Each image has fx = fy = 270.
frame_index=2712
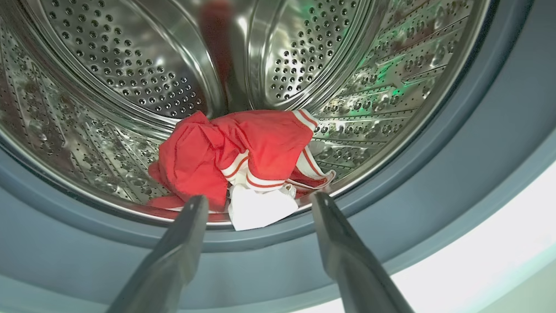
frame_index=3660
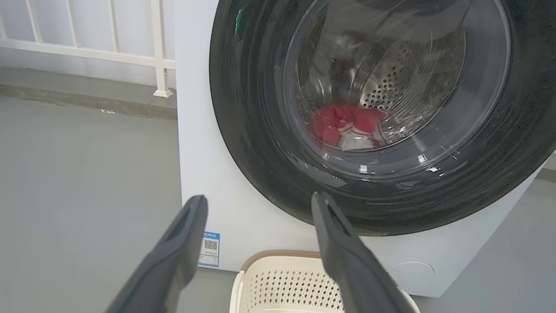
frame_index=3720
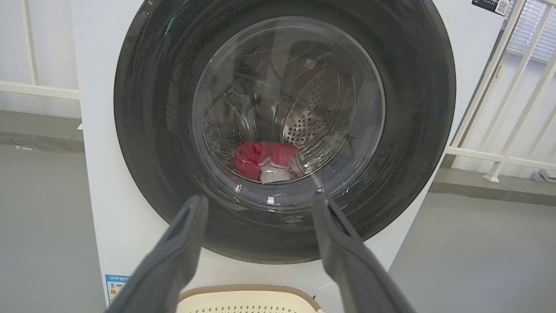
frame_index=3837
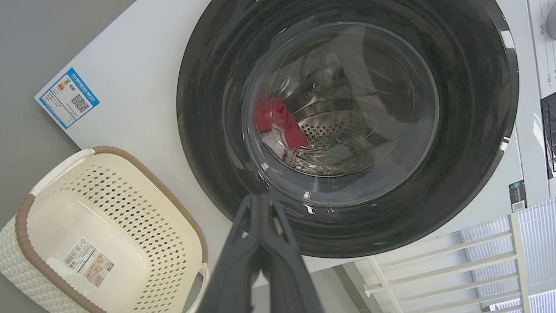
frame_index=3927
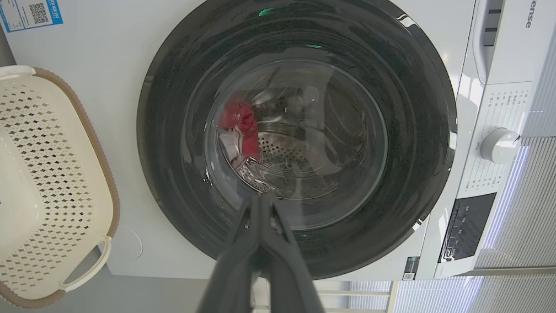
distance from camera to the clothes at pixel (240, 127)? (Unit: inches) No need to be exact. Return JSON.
{"value_in": 21}
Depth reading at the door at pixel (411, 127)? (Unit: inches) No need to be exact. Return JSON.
{"value_in": 15}
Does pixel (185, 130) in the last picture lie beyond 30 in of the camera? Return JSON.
{"value": false}
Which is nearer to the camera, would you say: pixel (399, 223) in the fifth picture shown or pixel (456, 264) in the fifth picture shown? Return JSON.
{"value": "pixel (399, 223) in the fifth picture shown"}
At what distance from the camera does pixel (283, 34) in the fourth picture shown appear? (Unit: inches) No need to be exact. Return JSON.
{"value_in": 14}
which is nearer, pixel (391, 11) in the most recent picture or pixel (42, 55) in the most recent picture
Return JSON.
{"value": "pixel (391, 11) in the most recent picture"}
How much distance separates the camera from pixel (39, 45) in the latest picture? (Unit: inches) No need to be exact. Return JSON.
{"value_in": 15}
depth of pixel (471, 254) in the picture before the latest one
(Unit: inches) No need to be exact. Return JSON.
{"value_in": 50}
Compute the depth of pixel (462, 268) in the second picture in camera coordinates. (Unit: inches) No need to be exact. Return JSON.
{"value_in": 22}
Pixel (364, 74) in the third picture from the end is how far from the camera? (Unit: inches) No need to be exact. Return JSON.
{"value_in": 16}
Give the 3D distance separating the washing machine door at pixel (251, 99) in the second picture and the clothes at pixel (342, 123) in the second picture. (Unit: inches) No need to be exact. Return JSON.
{"value_in": 9}
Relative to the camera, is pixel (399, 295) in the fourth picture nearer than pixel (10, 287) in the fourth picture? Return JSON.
{"value": false}
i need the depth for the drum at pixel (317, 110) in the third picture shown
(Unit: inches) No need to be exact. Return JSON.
{"value_in": 19}
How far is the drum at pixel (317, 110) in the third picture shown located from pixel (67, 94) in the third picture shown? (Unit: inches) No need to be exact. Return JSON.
{"value_in": 38}
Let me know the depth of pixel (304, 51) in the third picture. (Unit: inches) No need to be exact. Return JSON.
{"value_in": 16}
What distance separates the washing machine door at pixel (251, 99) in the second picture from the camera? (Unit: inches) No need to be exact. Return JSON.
{"value_in": 14}
